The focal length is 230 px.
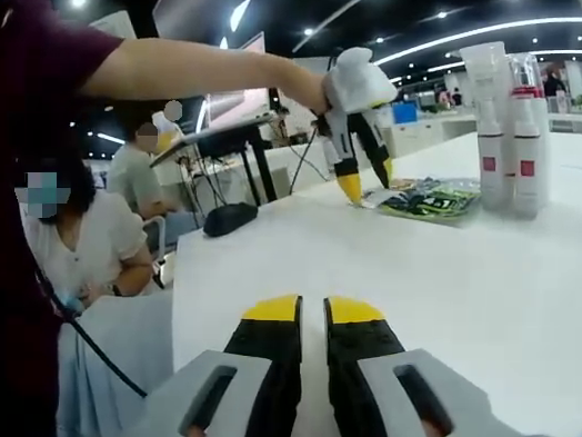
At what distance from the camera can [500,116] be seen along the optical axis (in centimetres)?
15.1

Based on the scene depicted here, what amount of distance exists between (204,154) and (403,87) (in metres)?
5.422

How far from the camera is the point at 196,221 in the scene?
1248mm

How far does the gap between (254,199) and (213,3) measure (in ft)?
8.122

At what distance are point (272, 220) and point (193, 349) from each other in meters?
0.240

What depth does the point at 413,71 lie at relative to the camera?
163.10 inches

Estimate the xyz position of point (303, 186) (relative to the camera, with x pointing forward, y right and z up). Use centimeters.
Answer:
(204.7, 11.1, 28.2)

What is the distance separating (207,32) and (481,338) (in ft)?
12.326

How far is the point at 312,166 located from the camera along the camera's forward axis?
6.594 ft

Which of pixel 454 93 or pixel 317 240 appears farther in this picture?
pixel 454 93

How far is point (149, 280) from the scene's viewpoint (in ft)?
2.032

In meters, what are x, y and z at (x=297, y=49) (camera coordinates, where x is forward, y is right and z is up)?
(3.793, 0.046, 3.328)

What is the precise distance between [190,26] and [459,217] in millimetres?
3507

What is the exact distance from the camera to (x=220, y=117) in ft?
2.253

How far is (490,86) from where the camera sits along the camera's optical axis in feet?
0.491

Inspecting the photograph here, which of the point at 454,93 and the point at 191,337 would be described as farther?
the point at 454,93

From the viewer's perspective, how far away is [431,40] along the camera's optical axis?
3175 millimetres

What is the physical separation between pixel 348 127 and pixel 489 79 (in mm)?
198

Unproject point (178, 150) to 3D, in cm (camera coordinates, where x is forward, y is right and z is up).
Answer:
(46.3, -25.3, 14.3)

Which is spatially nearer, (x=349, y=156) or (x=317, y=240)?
(x=317, y=240)

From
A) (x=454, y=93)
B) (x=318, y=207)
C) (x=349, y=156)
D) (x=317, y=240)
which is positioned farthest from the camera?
(x=454, y=93)

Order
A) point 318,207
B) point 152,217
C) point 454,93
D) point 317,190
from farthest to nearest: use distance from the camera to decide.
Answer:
point 454,93, point 152,217, point 317,190, point 318,207

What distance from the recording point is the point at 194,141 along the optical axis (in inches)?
16.48
